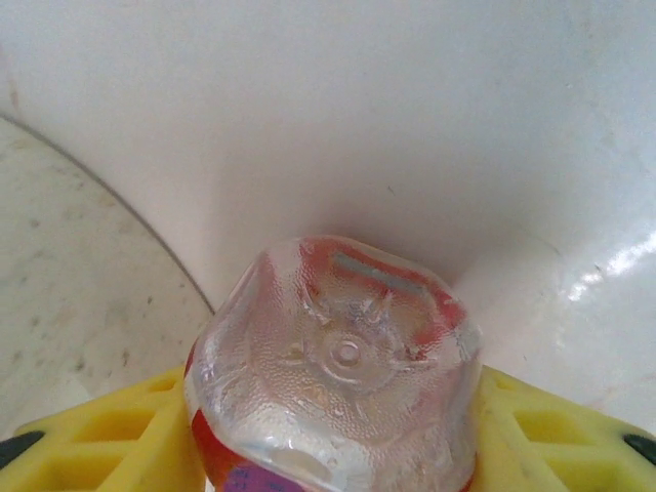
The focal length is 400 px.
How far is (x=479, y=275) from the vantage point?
0.103 m

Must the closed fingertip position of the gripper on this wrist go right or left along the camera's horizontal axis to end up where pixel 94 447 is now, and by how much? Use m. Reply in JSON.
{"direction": "left", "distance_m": 0.036}

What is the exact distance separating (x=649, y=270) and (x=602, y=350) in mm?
27

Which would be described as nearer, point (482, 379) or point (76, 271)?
point (482, 379)

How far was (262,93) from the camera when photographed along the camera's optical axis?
0.098m

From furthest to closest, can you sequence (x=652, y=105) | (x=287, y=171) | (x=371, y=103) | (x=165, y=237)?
(x=165, y=237), (x=287, y=171), (x=371, y=103), (x=652, y=105)

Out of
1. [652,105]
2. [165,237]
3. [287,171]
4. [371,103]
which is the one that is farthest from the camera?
[165,237]

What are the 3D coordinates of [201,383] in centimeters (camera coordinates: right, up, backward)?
(-2.2, -2.4, -7.0)

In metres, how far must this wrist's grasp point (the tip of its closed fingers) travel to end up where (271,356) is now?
0.029

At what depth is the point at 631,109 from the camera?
0.070 meters

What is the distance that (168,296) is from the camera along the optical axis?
148 millimetres

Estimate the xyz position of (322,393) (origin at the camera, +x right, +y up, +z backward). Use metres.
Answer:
(-0.001, -0.025, -0.068)

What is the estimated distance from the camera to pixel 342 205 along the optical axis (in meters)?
0.108

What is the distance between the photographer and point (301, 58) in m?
0.089

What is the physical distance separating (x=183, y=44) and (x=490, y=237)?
0.290ft

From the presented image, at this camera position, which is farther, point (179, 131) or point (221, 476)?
point (179, 131)

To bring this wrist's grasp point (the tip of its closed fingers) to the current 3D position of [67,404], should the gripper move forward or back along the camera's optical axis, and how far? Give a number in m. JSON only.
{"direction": "forward", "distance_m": 0.021}

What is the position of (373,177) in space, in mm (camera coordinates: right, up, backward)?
(12, 17, -99)

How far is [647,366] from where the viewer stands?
9.8 centimetres

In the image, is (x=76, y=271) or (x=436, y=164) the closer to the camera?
(x=436, y=164)

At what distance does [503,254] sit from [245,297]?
0.203 feet

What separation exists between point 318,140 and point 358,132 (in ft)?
0.036

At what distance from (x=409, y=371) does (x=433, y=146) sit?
48 mm

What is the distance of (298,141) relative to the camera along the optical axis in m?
0.102

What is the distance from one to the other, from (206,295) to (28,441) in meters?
0.102

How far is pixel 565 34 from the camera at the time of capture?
0.221 feet

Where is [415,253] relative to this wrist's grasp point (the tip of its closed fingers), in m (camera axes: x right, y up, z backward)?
(0.023, 0.032, -0.014)
